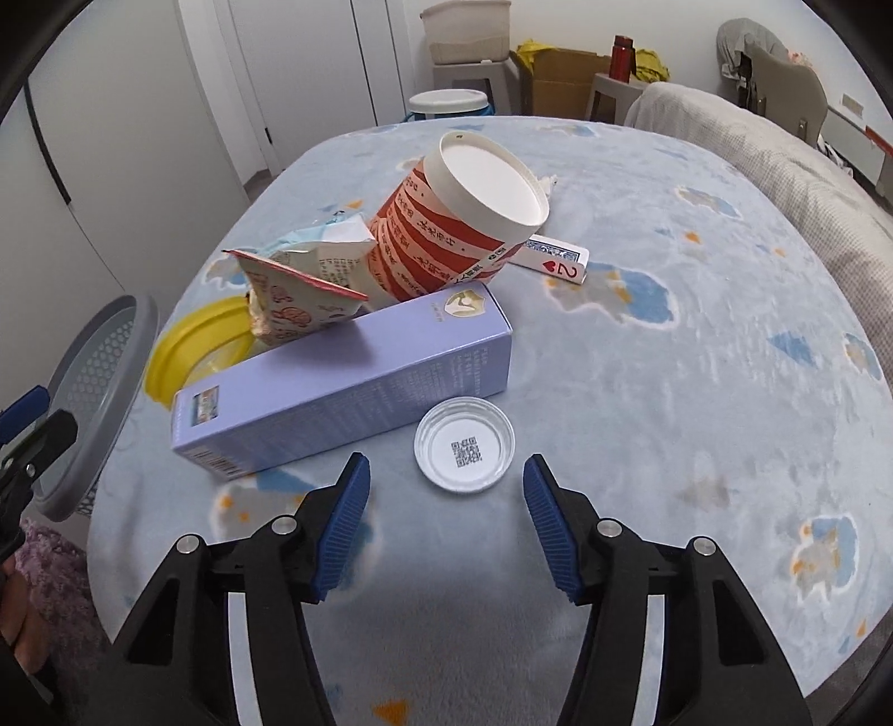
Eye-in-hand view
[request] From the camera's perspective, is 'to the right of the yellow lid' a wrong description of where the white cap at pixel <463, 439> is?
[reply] no
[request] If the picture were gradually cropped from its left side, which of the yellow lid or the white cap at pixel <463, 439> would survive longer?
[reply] the white cap
